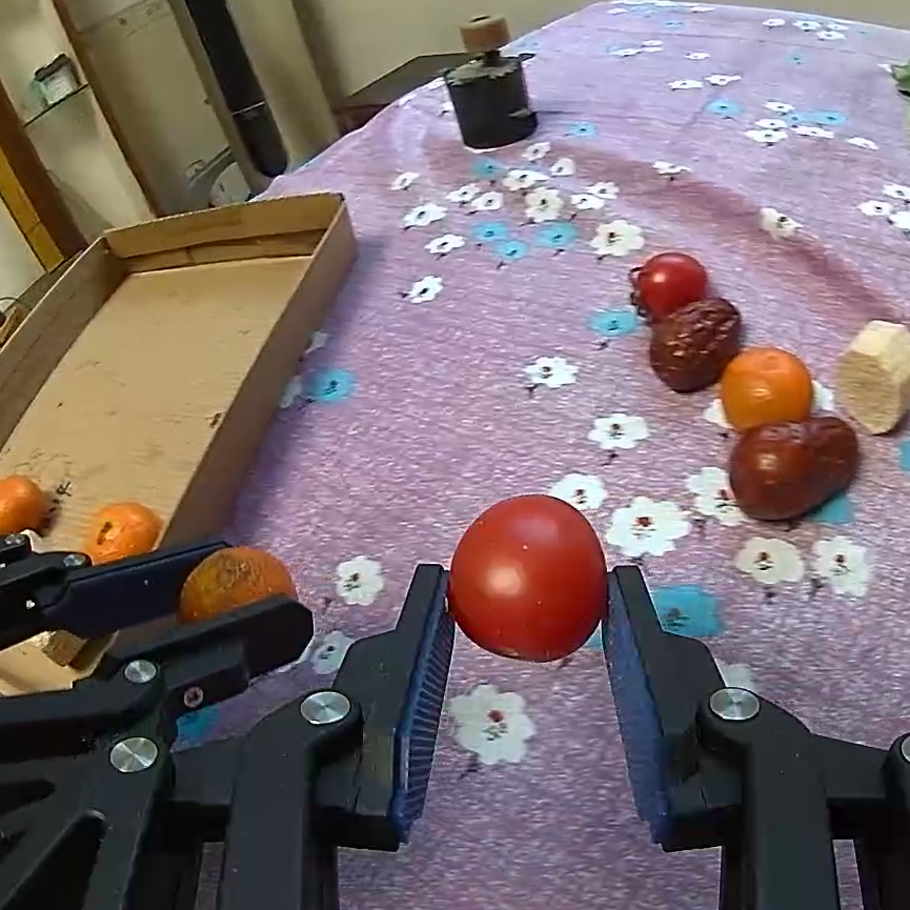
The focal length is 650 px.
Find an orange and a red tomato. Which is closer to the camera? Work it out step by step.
Orange: pixel (766, 383), depth ≈ 20.9 cm
Red tomato: pixel (526, 578), depth ≈ 10.9 cm
Compare the depths: 10.9 < 20.9
Answer: red tomato
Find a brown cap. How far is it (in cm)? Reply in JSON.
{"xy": [485, 32], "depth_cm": 39.0}
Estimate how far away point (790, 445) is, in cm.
18.7
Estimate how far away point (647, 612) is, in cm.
10.4
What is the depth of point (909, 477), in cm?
19.6
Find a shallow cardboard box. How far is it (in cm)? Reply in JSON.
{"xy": [140, 383], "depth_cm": 31.1}
